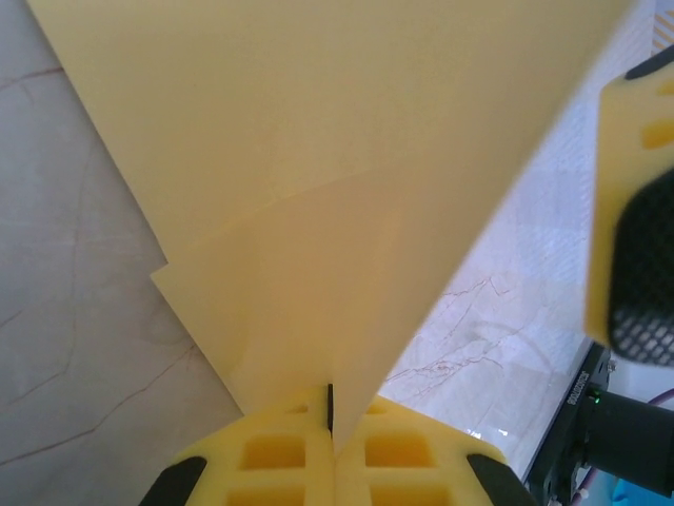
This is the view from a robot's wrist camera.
Give me the range from the camera to pixel [478, 453]. Answer in inches. Just the number.
=> 2.4
Is the gap between the camera and pixel [149, 186] smaller than 1 inch?
=> no
How far does the camera sit from pixel [450, 310] in inches? Just the number.
=> 6.4
What's the distance to pixel [122, 353] from the camera position in inches? Just the number.
=> 2.8
How far is pixel [431, 483] from me, looking through this camera in inches? Just the number.
=> 2.2
In this image, is pixel [124, 274] over 3.7 inches away from the camera?
=> no
I'd like the distance from the camera to pixel [364, 232]. Answer in inches. Just the number.
=> 4.5
dist pixel [149, 186] to pixel [450, 310] in inches? Just the number.
=> 4.9
